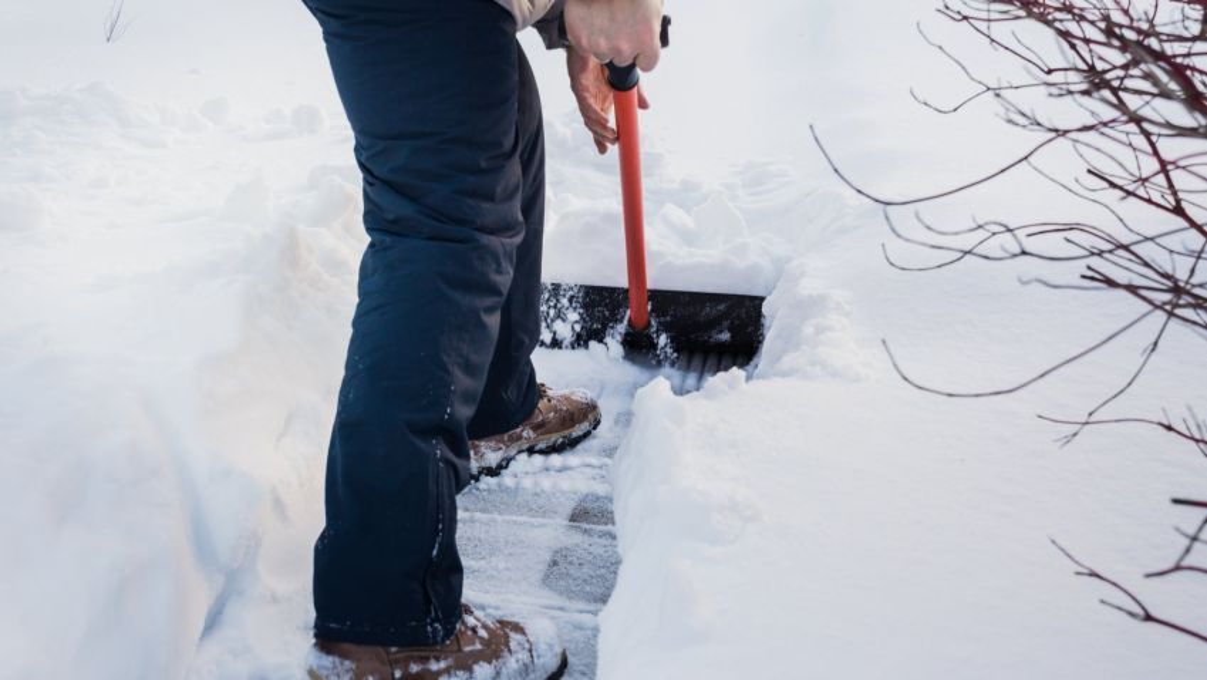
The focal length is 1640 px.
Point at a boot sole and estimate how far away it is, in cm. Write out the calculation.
Location: (546, 448)
Edges: (469, 482), (600, 420)
Span in the image = sqrt((600 - 469)^2 + (482 - 420)^2) = 145 px
Real span: about 27.6 cm
Distance from the camera = focal length * real span / span in the image = 1640 * 27.6 / 145 = 312.2 cm
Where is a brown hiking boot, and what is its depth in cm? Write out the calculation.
Location: (539, 431)
Edges: (471, 465), (596, 401)
Span in the image = sqrt((596 - 471)^2 + (465 - 401)^2) = 140 px
Real span: about 26.6 cm
Distance from the camera = focal length * real span / span in the image = 1640 * 26.6 / 140 = 311.6 cm
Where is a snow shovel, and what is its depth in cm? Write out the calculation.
Location: (641, 307)
Edges: (607, 66), (681, 390)
Span in the image = sqrt((681 - 607)^2 + (390 - 66)^2) = 332 px
Real span: about 71.0 cm
Distance from the camera = focal length * real span / span in the image = 1640 * 71.0 / 332 = 350.7 cm
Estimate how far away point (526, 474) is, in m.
3.050
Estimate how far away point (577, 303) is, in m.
3.539
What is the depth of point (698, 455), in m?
2.569
